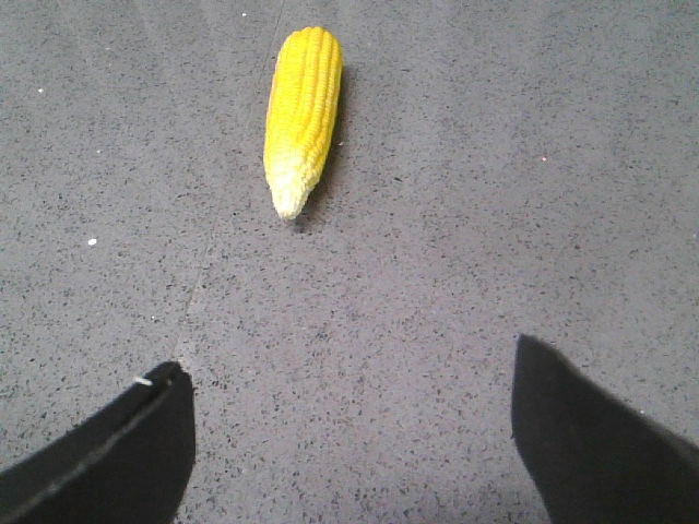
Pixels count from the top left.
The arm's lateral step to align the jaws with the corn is 4 cm left.
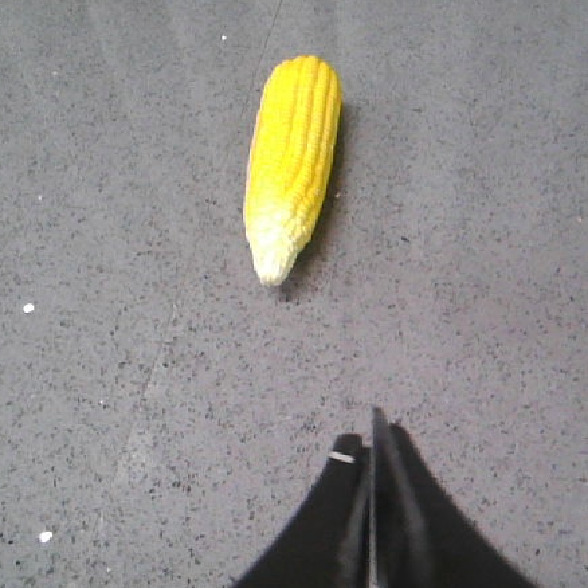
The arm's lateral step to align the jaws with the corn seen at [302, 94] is 4 cm left.
